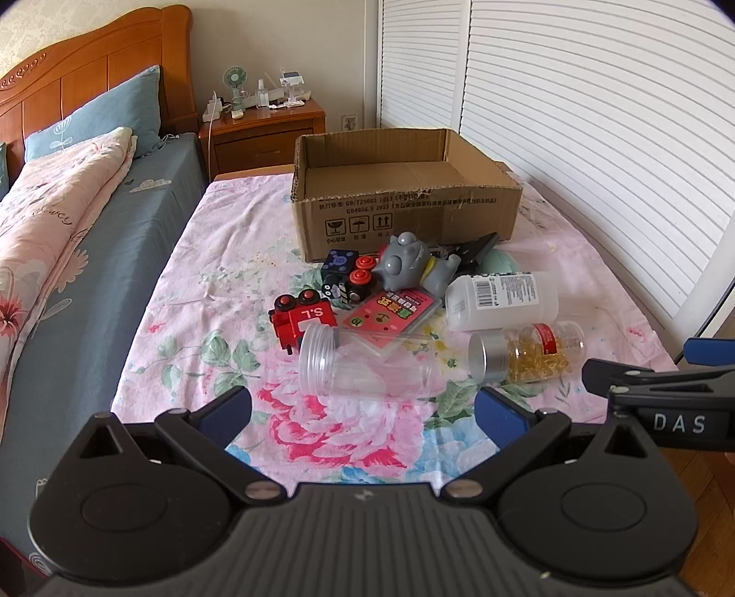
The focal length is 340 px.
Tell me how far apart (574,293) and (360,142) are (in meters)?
0.38

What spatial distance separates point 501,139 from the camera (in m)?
0.69

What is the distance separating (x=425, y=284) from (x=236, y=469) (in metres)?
0.26

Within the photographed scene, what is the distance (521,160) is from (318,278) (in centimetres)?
58.2

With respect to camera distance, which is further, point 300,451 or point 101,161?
point 101,161

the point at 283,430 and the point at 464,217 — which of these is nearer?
the point at 283,430

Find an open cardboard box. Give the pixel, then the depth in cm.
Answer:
(413, 216), 34.1 cm

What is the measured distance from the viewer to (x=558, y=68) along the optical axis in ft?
1.47

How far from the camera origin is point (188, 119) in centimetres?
106.6

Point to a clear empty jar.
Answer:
(363, 363)

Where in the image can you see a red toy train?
(302, 321)

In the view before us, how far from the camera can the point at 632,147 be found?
0.37 meters

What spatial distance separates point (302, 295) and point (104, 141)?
3.512 feet

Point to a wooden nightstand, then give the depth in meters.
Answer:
[266,128], 1.064 meters

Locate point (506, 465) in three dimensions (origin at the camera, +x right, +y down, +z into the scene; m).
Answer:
(0.032, 0.035, 0.066)

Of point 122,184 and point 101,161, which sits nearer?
point 101,161

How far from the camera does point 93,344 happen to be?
0.38 meters

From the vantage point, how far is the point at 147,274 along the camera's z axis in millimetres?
555

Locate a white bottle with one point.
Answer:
(503,301)

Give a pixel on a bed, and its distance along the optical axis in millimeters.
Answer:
(95, 232), 604 millimeters

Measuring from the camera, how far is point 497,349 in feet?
0.76

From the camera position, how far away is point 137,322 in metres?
0.47

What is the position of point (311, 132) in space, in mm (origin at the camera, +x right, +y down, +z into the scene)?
(-191, -647, 1134)
